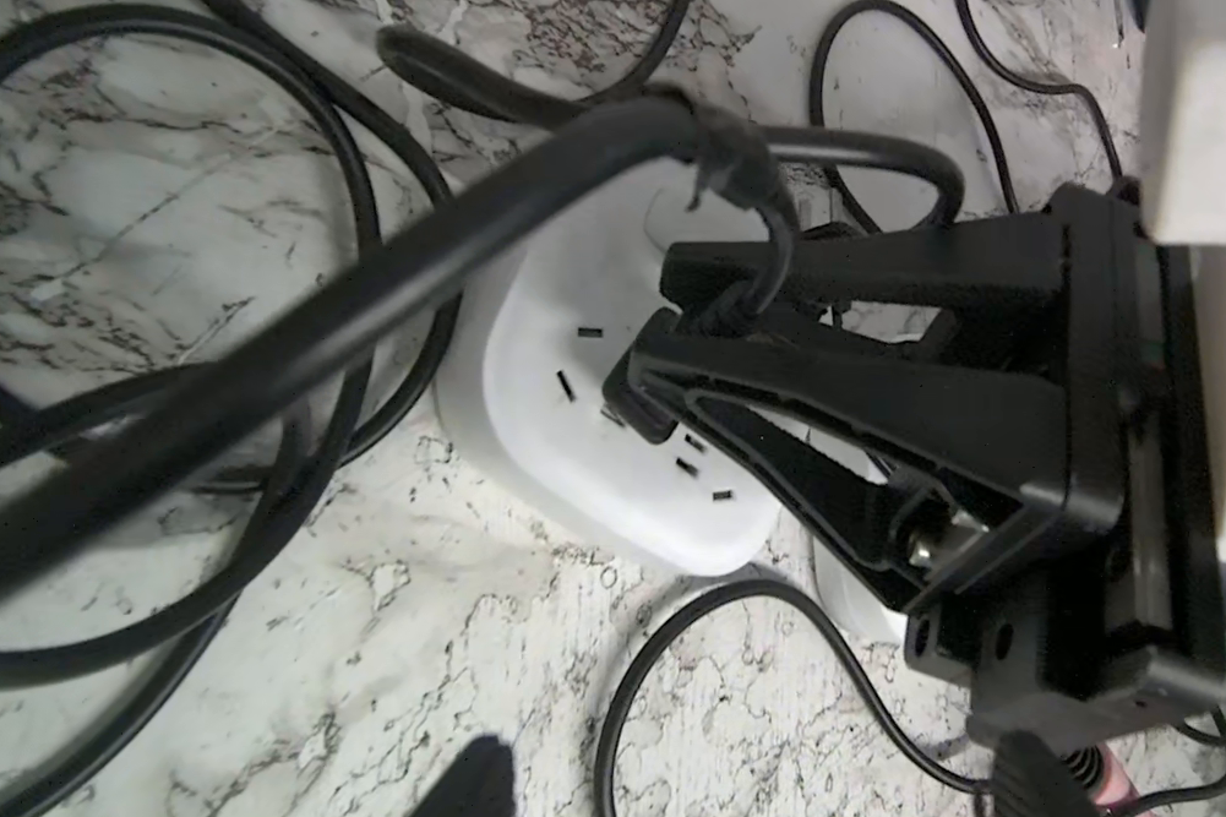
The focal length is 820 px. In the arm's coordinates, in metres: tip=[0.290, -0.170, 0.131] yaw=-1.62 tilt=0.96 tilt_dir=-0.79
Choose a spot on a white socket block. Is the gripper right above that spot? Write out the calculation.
White socket block: at (545, 374)
Where the gripper would land: (739, 771)
Offset right in the picture ~ 0.025 m (as if seen from straight overhead; perspective puts the point's pixel left of the landing spot)
Offset up in the picture ~ 0.051 m
Picture right, in the arm's axes = (cos(yaw), sin(yaw)) = (cos(-1.62), sin(-1.62)) = (-0.049, -0.999)
Picture up, in the arm's axes = (-sin(yaw), cos(yaw)) = (0.999, -0.049)
Move = offset right * picture right + offset up * picture up = 0.025 * (-0.049, -0.999) + 0.051 * (0.999, -0.049) = (0.050, -0.027) m
Target = tip + move = (0.290, -0.170) + (0.050, -0.027) = (0.340, -0.197) m
Length of the move = sqrt(0.050**2 + (-0.027)**2) = 0.057 m
Lined up (within 0.02 m)? 0.057 >= 0.02, so no
